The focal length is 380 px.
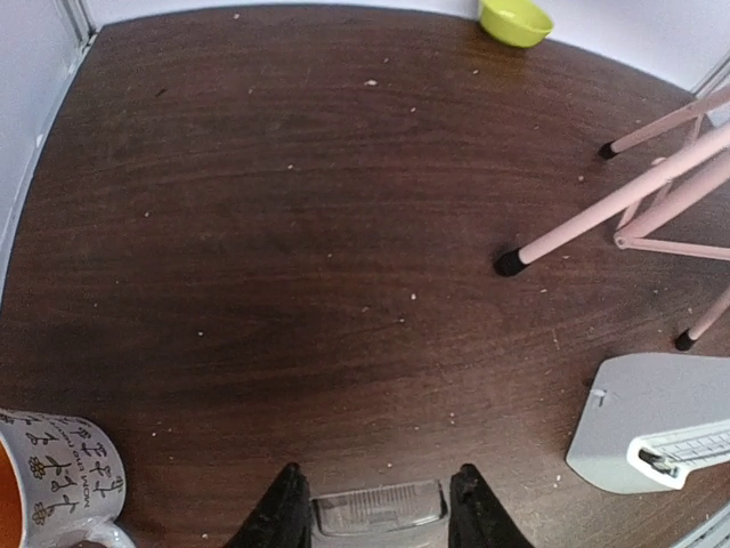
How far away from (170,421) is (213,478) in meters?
0.050

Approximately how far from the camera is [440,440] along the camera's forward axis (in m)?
0.261

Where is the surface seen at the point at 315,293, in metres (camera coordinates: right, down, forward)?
(-0.044, 0.006, 0.283)

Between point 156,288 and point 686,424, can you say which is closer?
point 686,424

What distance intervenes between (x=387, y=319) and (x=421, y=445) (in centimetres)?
9.7

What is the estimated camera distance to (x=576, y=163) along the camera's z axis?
383 mm

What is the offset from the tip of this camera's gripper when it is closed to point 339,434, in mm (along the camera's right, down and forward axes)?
(-26, 49, 158)

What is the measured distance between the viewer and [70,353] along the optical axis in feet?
0.760

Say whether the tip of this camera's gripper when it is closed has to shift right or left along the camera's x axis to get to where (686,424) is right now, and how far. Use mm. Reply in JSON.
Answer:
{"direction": "right", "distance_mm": 195}

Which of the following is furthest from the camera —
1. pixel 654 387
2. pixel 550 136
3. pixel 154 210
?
pixel 550 136

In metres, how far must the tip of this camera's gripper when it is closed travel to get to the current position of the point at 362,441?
0.168

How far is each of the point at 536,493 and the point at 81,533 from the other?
32.1cm

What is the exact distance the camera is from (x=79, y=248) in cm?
26.0

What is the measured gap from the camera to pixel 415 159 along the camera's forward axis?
1.120 ft

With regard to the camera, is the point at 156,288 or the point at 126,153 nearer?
the point at 156,288

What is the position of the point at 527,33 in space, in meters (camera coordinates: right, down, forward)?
(0.200, -0.331, 0.403)

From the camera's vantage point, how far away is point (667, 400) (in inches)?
7.82

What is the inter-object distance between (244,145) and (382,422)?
261mm

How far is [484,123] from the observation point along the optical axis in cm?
37.6

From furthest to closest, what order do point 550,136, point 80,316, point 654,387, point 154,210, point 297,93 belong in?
point 550,136
point 297,93
point 154,210
point 80,316
point 654,387

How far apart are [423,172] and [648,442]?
289 mm

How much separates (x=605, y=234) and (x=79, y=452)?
0.482 metres

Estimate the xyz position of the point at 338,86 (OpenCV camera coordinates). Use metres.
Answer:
(-0.039, -0.206, 0.361)

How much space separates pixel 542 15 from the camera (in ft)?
1.402

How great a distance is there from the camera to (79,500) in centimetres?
14.5

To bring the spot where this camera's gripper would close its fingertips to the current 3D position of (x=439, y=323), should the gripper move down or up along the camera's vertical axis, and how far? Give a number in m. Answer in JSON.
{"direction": "up", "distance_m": 0.024}
